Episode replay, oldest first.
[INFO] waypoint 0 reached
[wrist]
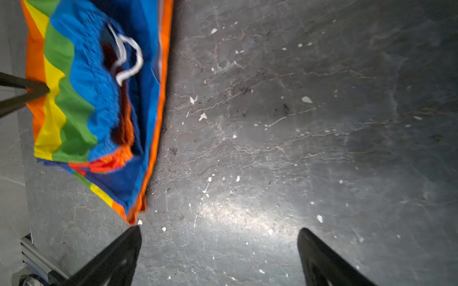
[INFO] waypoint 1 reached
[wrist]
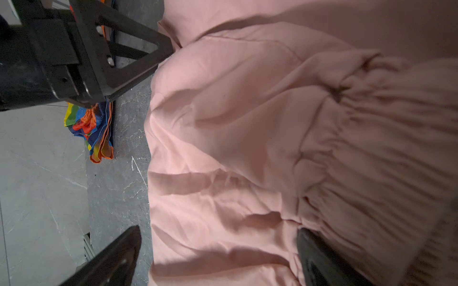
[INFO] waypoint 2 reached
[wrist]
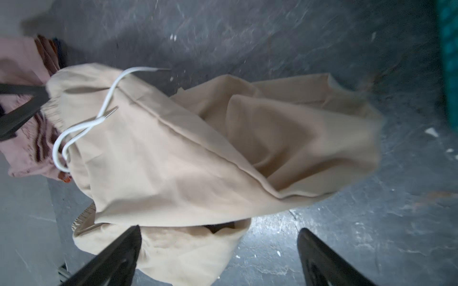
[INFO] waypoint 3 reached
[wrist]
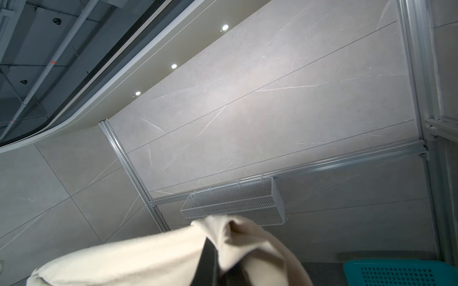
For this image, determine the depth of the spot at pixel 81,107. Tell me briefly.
I'd say 22.1 inches.
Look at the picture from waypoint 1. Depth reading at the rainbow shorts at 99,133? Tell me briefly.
Roughly 12.5 inches from the viewpoint.
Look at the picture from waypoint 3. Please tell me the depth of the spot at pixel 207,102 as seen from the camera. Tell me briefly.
24.8 inches.
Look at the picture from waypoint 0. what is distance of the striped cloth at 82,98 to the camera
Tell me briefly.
Approximately 8.2 inches.
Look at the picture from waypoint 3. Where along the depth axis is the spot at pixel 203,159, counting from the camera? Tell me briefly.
Roughly 29.0 inches from the viewpoint.
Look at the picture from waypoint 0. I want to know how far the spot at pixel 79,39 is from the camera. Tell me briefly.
Depth: 7.1 inches.
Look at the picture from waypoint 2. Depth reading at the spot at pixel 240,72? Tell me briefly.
It's roughly 7.5 inches from the lens.
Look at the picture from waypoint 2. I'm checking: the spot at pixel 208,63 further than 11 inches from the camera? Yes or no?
no
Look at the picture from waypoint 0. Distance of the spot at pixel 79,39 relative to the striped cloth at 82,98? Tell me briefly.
Around 2.6 inches, point to point.
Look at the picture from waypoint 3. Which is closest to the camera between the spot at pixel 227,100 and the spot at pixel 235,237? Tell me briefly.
The closer one is the spot at pixel 235,237.
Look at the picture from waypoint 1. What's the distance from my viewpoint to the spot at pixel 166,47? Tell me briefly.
About 6.2 inches.
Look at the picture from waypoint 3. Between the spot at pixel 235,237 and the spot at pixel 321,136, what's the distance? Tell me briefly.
21.9 inches or so.
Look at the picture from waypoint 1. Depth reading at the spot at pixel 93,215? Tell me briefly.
Estimated at 19.5 inches.
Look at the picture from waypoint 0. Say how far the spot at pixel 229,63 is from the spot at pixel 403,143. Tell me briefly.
About 6.4 inches, straight-line.
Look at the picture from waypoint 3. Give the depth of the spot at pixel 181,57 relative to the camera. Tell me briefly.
21.3 inches or so.
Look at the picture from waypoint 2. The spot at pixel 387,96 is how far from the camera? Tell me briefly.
Somewhere near 5.4 inches.
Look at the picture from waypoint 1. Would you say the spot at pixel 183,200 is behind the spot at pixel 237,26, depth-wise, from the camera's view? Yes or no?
yes
